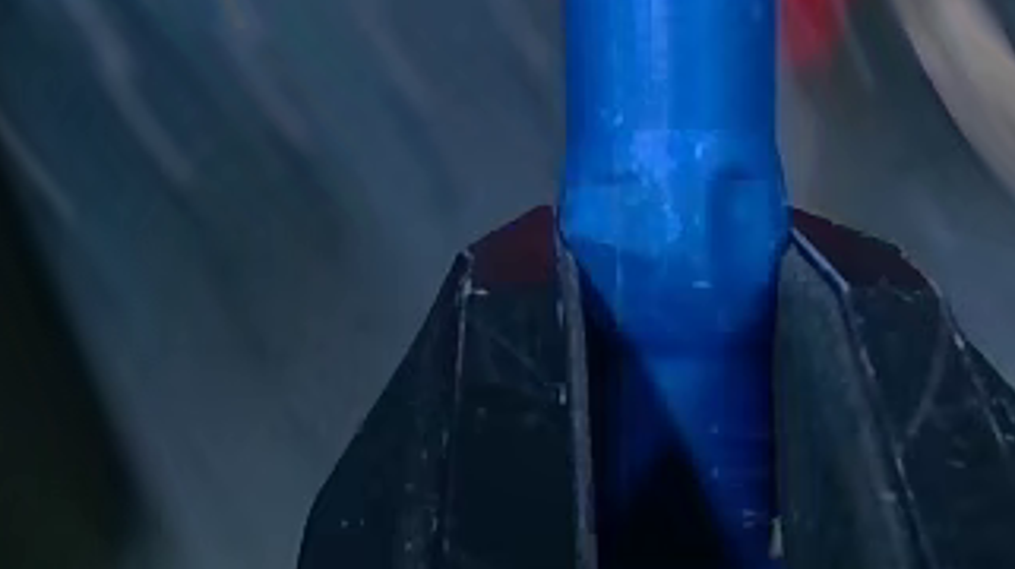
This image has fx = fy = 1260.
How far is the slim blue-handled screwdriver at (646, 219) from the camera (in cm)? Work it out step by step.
Physical size ~ 1.7 cm
Endpoints: (562, 216), (786, 224)
Size in pixels = sqrt((786 - 562)**2 + (224 - 216)**2) = 224 px
Depth = focal length * physical size / size in pixels = 1260 * 1.7 / 224 = 9.6 cm
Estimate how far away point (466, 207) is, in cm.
25.3
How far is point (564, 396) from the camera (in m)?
0.074
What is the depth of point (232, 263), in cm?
25.4
